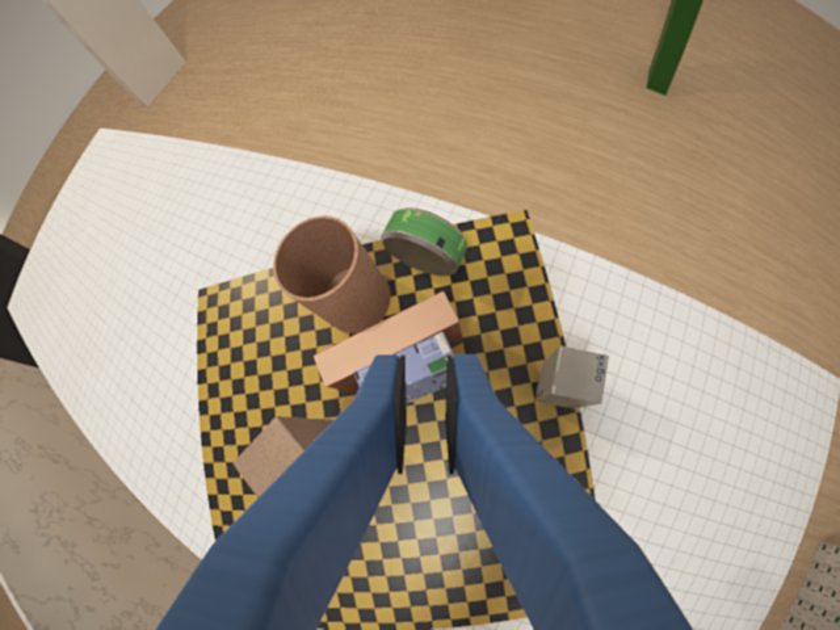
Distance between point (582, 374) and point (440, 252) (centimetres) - 16.6 cm
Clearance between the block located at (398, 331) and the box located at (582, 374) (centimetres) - 8.4 cm
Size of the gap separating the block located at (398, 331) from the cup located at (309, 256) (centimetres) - 2.9 cm
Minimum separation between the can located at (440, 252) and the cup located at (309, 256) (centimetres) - 1.9 cm
